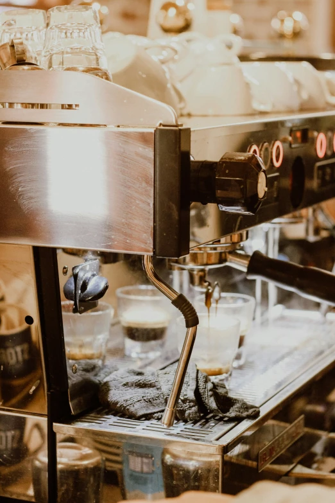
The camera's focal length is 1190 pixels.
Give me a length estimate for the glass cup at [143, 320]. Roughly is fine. 0.1 meters.
